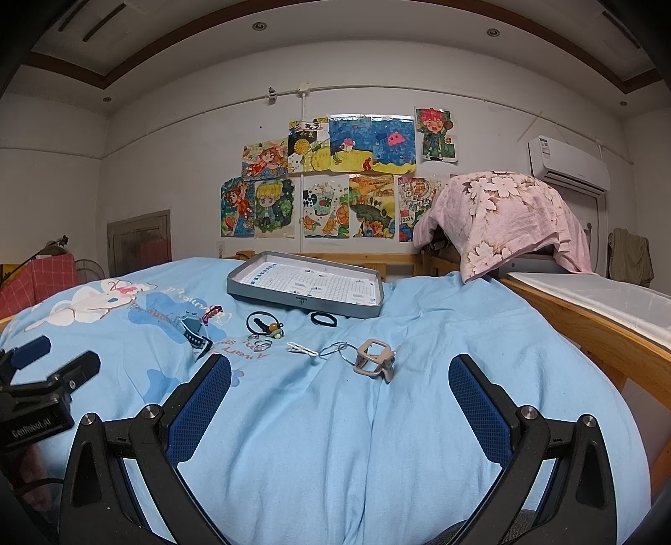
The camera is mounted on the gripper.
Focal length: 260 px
[request] What's the distance from my viewpoint to the watch at (195, 335)?
1: 37.7cm
2: 23.0cm
3: 14.1cm
4: 61.7cm
[reply] 1: 37.7cm
[request] How much distance separates the camera from the pink flowered cloth at (503, 214)?
1: 88.8cm
2: 60.4cm
3: 41.1cm
[reply] 2: 60.4cm
[request] Give the 3D distance separating the pink flowered cloth at (503, 214) and pixel (311, 158).
1: 26.8cm
2: 113.8cm
3: 55.2cm
4: 13.0cm
[reply] 2: 113.8cm
[request] what depth is the grey tray at (255, 293) at
1: 181.2cm
2: 329.6cm
3: 99.7cm
4: 54.8cm
[reply] 4: 54.8cm
[request] depth of the white clip at (303, 349)
1: 36.5cm
2: 23.2cm
[reply] 1: 36.5cm
[request] Distance from camera to pixel (311, 158): does it exceed 290cm?
1: Yes
2: No
[reply] 2: No
[request] How much farther into the scene does pixel (279, 137) lie than pixel (323, 360)?
1: 185.9cm
2: 108.3cm
[reply] 2: 108.3cm
